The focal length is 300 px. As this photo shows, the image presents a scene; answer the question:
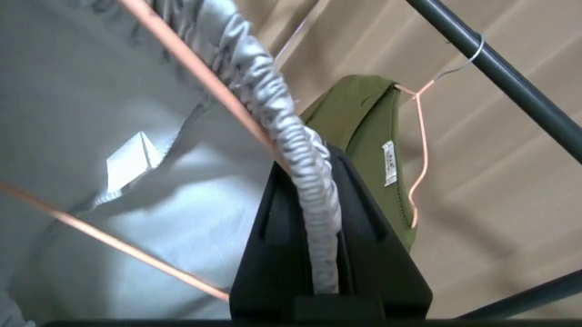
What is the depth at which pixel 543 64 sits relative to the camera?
465 millimetres

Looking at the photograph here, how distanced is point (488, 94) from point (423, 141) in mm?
136

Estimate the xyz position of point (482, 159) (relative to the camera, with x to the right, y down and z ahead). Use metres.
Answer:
(0.377, -0.006, 0.564)

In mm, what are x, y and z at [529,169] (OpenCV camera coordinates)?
(441, 13, 530)

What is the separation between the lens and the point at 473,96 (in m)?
0.533

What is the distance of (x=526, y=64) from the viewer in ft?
1.557

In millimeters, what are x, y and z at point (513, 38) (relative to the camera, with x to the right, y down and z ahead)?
(359, -197, 462)

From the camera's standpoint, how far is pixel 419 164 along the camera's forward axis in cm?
63.1

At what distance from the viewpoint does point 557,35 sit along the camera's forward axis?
0.441m

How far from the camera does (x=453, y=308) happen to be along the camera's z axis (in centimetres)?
71.9

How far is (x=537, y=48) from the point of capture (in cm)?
45.8

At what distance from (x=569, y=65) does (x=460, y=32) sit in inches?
11.60

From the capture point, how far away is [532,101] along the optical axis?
11.09 inches

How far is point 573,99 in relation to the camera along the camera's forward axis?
0.462m
